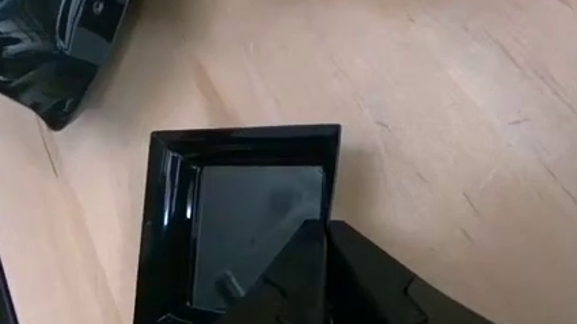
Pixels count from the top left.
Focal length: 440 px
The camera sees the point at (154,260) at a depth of 12.2 centimetres.
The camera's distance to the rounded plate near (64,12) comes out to 16.3 centimetres.
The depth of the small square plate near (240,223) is 12.6 centimetres.
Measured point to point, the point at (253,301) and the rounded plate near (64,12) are 14.6 centimetres apart.
